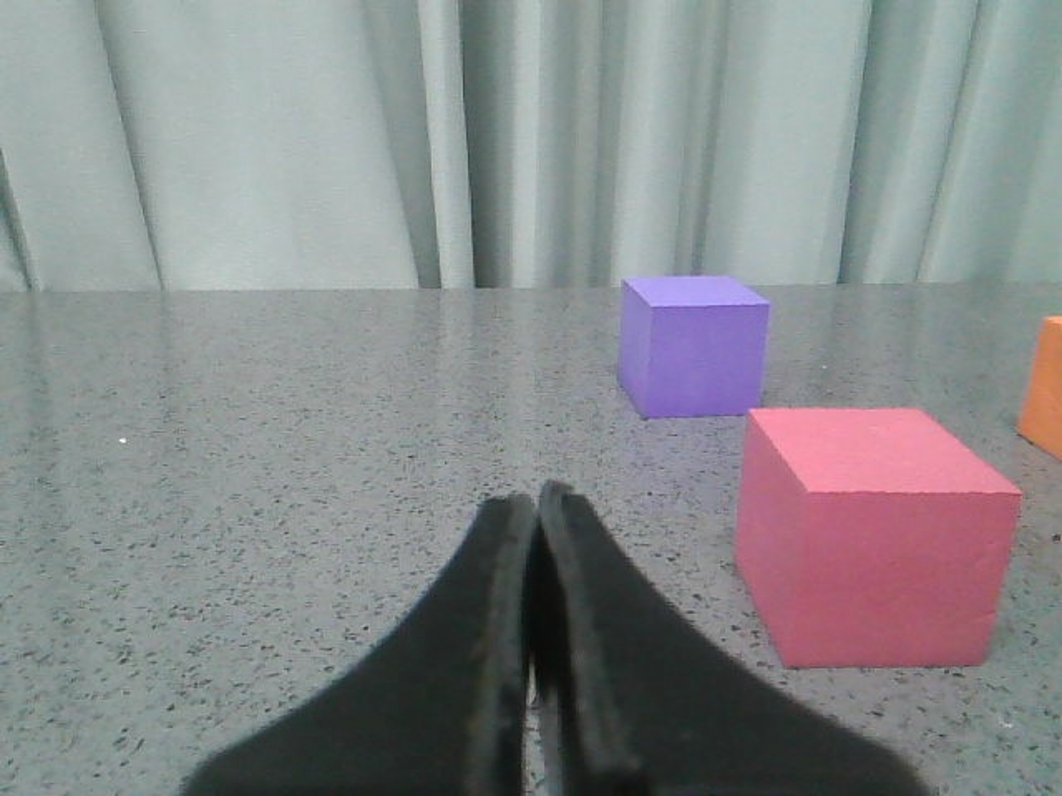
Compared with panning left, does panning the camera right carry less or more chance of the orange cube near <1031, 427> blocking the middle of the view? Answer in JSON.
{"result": "more"}

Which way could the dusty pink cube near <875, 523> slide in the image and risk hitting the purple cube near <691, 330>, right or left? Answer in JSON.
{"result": "left"}

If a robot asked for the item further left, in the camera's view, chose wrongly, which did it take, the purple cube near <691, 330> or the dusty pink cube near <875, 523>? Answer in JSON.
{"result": "the dusty pink cube"}

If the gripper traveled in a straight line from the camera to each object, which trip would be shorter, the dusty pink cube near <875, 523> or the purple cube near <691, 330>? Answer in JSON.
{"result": "the dusty pink cube"}

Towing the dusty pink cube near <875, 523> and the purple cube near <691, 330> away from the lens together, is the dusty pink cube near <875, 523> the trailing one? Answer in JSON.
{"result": "yes"}

